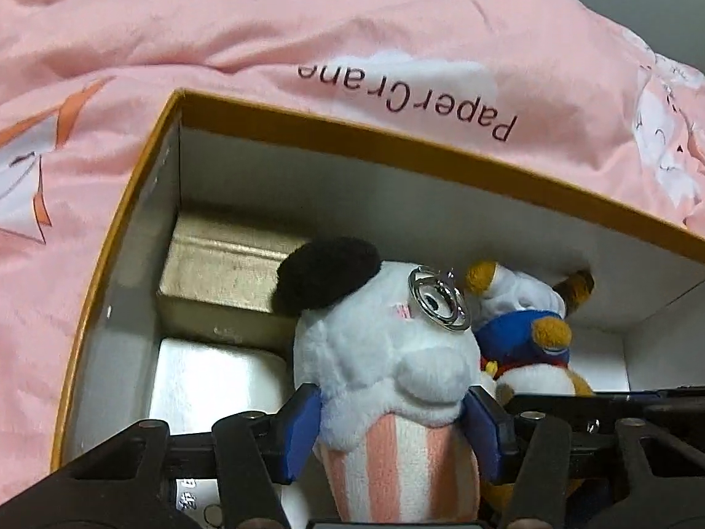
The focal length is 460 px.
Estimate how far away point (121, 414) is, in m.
0.127
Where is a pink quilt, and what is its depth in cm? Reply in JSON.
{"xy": [37, 85], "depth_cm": 21.2}
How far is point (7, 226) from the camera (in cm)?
17.3
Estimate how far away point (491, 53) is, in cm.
32.9
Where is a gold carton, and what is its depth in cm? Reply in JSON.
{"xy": [218, 272], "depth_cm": 16.8}
